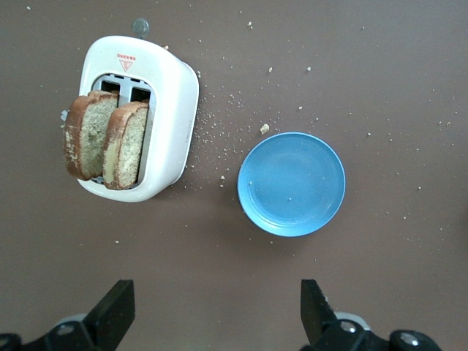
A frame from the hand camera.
How far are the fingers' ends from the blue plate at pixel (291, 183)?
Answer: 39.4 cm.
If we only count the gripper's forward direction, how far is the white toaster at pixel (164, 95) from the fingertips?
Answer: 21.7 cm.
in my own camera frame should I move up or down so I'm pointing straight at the white toaster at pixel (164, 95)
Answer: Up.
I'm aiming for the white toaster at pixel (164, 95): left or right from here?
Answer: Left.
